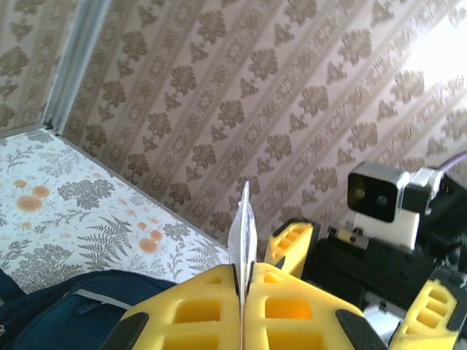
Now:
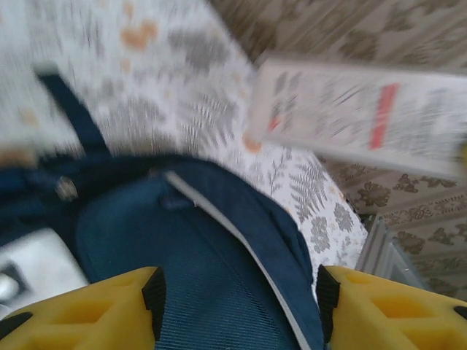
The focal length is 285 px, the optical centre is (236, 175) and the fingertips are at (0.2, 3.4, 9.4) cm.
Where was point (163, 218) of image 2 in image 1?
[79, 322]
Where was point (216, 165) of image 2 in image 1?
[119, 271]
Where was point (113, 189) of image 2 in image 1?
[36, 316]
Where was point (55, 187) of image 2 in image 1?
out of view
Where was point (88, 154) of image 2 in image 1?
[8, 302]
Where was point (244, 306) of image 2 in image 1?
out of view
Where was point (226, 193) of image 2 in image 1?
[126, 288]
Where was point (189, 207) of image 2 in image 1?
[97, 307]
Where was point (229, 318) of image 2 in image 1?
out of view
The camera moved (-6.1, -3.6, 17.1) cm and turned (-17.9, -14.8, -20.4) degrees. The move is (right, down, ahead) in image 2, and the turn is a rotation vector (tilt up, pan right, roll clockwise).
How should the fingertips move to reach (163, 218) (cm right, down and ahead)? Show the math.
Same point in image 1: (79, 322)
Lens distortion: small
Corrected for the turn = (79, 322) rotated by (17.9, 14.8, 20.4) degrees = (152, 175)
Disparity in y = 175 - 218 = -43 px
Pixels from centre = 175 - 175 = 0 px
Depth = (focal length * move down - pixels from centre * move ahead) / disparity = (285 * (-3.6) - 0 * 17.1) / (-43) = (-1026 - 0) / (-43) = -1026 / (-43) = 23.9 cm
Right of the camera = (x - centre x) * depth / focal length = (163 - 236) * 23.9 / 285 = -6.1 cm
Down from the camera = (y - centre y) * depth / focal length = (218 - 175) * 23.9 / 285 = 3.6 cm
Offset = (right, down, depth) - fingertips = (-6.1, 3.6, 23.9) - (0.2, 3.4, 9.4) = (-6.3, 0.2, 14.5) cm
Would closing now pinch that exact spot? no
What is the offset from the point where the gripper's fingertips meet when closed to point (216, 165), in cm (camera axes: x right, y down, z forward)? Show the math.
Same point in image 1: (119, 271)
Lens distortion: too large to triangulate
Estimated depth ≈ 31.9 cm
Right of the camera = (x - centre x) * depth / focal length = (216 - 236) * 31.9 / 285 = -2.2 cm
Down from the camera = (y - centre y) * depth / focal length = (165 - 175) * 31.9 / 285 = -1.1 cm
Offset = (right, down, depth) - fingertips = (-2.2, -1.1, 31.9) - (0.2, 3.4, 9.4) = (-2.4, -4.5, 22.5) cm
Would closing now pinch that exact spot? no
